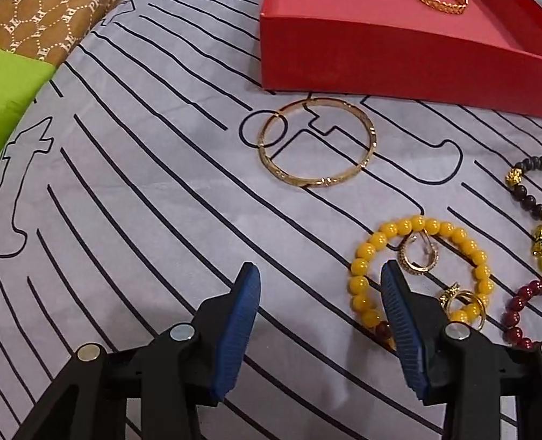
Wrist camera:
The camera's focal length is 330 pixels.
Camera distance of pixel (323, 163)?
That's 0.159 m.
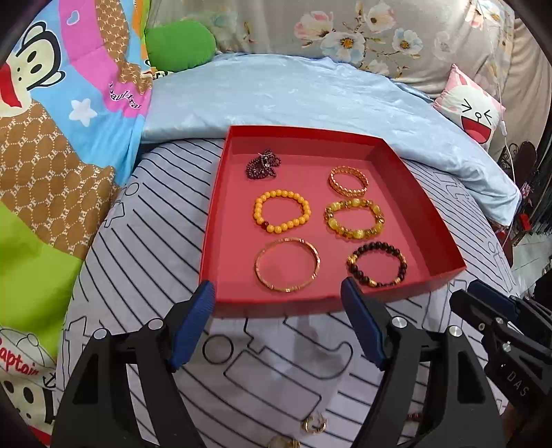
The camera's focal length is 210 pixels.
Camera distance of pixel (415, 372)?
That's 0.043 m.
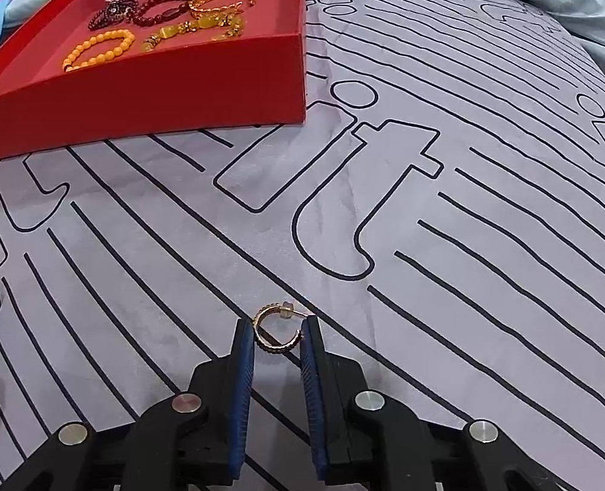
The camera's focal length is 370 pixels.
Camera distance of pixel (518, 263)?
That's 0.137 m.
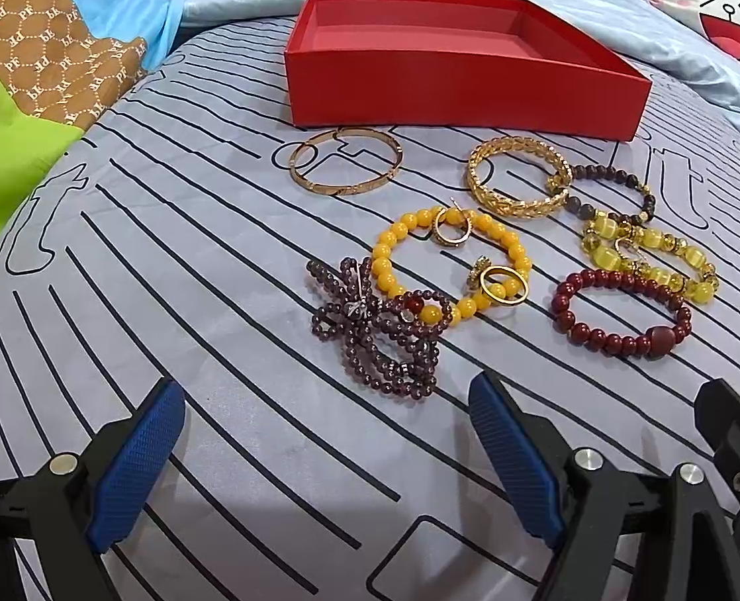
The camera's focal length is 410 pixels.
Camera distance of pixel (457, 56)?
That's 0.191 m.
